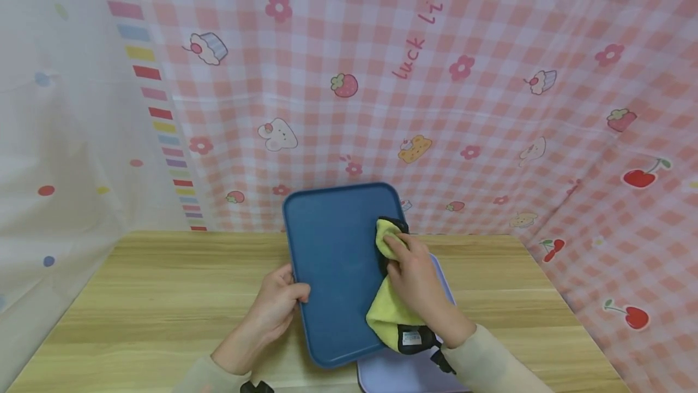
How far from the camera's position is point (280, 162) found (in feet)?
1.698

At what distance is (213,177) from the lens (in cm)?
51.5

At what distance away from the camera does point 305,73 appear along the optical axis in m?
0.401

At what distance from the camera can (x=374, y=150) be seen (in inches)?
20.40

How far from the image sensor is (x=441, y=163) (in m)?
0.567

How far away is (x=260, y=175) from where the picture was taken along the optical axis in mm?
546

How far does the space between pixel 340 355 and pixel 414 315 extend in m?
0.133

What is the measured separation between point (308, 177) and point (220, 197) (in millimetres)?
198

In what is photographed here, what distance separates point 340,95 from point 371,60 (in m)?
0.071

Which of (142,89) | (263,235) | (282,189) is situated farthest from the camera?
(263,235)

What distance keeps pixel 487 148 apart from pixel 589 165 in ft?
0.713

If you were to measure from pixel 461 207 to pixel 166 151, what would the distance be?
63.0 cm

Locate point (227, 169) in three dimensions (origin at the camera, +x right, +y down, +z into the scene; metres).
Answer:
(-0.238, -0.058, 0.523)

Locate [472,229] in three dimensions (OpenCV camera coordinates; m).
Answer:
(0.323, 0.099, 0.730)

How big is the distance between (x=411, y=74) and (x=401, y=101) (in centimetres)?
4.5

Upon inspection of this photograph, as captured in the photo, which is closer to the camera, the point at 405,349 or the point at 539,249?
the point at 405,349

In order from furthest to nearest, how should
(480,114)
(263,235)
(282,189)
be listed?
(263,235) > (282,189) > (480,114)

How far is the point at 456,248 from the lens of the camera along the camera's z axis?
2.365 ft

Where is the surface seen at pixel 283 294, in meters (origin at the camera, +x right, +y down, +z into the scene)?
(-0.097, 0.154, 0.388)

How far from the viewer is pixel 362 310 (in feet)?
1.492

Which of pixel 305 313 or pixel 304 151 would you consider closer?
pixel 305 313

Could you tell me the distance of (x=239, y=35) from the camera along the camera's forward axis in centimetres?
35.6

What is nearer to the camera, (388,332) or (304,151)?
(388,332)
